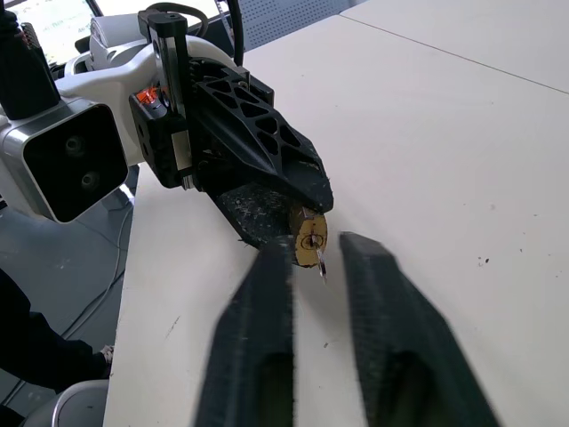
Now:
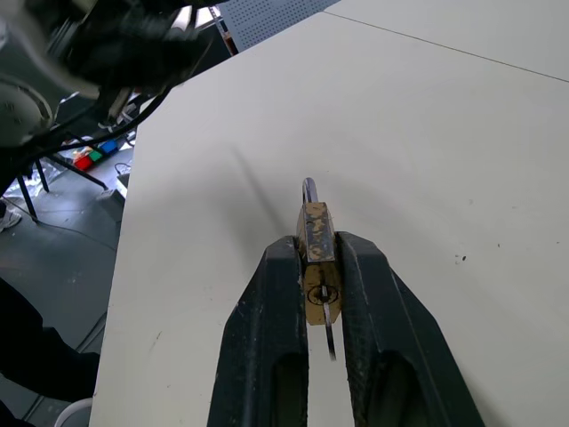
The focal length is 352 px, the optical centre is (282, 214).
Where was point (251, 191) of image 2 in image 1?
hidden
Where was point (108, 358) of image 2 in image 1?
[124, 342]
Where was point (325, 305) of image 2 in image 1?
on the gripper
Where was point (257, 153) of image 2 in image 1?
hidden
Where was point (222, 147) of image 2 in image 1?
hidden
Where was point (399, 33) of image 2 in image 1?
[416, 40]
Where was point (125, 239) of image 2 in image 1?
[138, 226]
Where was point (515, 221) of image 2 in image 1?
[535, 227]
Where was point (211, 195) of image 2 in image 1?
hidden
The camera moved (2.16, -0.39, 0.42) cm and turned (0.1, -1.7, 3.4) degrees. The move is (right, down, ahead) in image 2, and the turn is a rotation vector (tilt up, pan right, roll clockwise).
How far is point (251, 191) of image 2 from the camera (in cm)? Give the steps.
Same point in image 1: hidden, so can't triangulate
Depth by eye: about 29.0 cm
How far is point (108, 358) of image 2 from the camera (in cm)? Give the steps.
Same point in image 1: (124, 342)
Lens distortion: small
With the camera's turn undone = (124, 342) rotated by (-0.1, 1.7, -3.4) degrees = (144, 350)
Disparity in x = 144 - 108 = 36 px
Pixels from centre = 144 - 282 = -138 px
Depth = (focal length * move right - pixels from centre * move ahead) / disparity = (352 * 2.16 - (-138) * 0.42) / 36 = (760.32 - (-57.96)) / 36 = 818.28 / 36 = 22.7 cm
